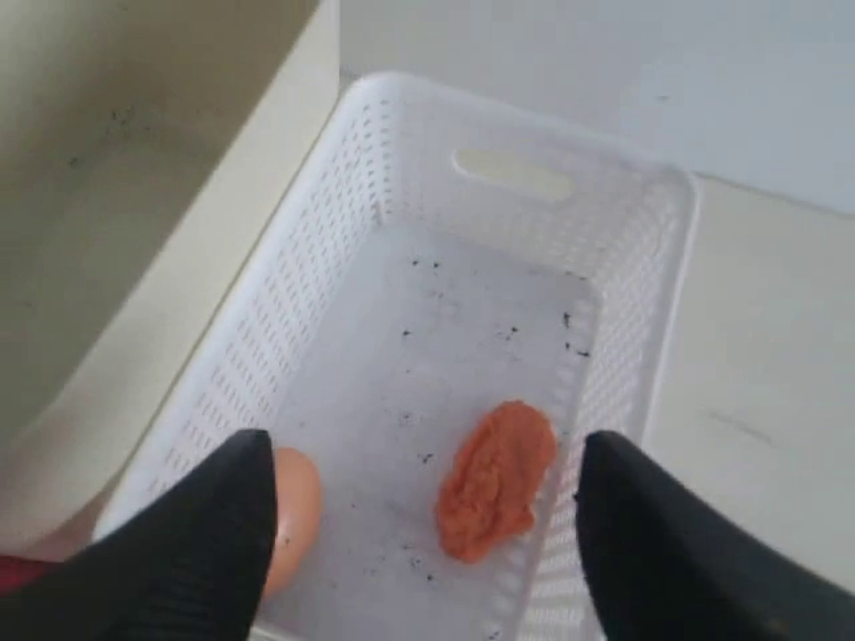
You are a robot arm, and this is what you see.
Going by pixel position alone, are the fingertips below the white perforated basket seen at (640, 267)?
Yes.

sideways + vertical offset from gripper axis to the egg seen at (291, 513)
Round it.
Move the gripper 5 cm left and 8 cm down.

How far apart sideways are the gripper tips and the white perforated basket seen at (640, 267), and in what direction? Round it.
It comes to 9 cm right.

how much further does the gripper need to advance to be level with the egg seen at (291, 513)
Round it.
Approx. 9 cm.

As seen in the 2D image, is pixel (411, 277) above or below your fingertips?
In the 2D image, pixel (411, 277) is above the fingertips.

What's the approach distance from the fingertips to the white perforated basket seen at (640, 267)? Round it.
Something like 17 cm.

